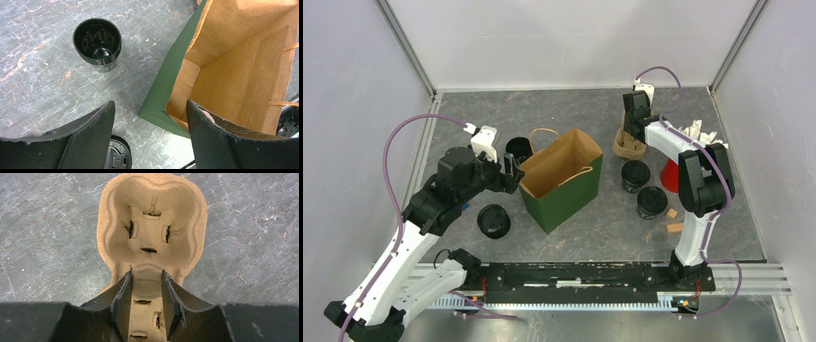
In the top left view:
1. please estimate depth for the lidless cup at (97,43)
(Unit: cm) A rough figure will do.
36 cm.
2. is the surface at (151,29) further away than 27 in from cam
No.
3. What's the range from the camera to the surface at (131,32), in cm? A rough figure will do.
44 cm.
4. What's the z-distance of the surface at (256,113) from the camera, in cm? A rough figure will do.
18 cm.
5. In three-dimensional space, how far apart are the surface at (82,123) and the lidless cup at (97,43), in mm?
314 mm.
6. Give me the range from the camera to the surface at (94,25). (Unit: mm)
308 mm.
